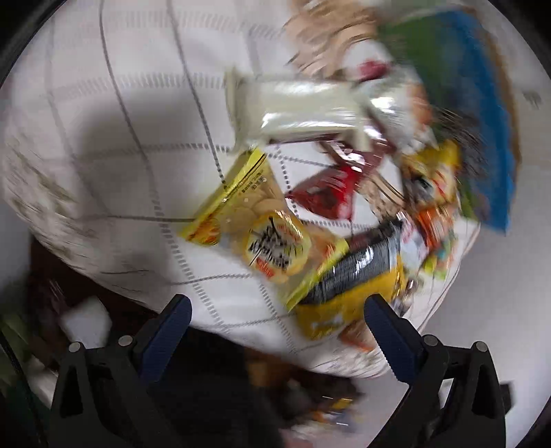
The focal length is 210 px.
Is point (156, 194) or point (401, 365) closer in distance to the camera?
point (401, 365)

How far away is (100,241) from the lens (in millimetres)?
123

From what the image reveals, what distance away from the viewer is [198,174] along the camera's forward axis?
13.3 cm

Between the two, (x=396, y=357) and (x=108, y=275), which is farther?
(x=108, y=275)

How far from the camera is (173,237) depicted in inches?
5.59

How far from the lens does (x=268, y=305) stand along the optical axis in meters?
0.188

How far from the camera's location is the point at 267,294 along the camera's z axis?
0.183m

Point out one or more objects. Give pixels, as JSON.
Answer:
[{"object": "white packet", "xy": [303, 107]}, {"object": "dark floor", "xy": [241, 396]}, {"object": "yellow biscuit packet", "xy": [255, 221]}, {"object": "red packet", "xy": [327, 193]}]

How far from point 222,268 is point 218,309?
0.041 metres

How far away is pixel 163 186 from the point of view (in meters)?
0.128

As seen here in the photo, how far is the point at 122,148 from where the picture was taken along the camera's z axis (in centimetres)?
10.8

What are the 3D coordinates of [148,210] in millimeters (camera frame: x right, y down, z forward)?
(-89, -16, 130)

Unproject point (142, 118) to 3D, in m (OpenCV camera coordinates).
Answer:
(-0.088, -0.077, 0.106)

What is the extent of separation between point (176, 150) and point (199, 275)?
0.096 m

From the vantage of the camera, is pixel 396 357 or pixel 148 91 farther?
pixel 148 91

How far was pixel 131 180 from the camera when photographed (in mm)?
118

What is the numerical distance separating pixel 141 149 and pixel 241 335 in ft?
0.596

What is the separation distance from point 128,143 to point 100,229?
0.222 feet
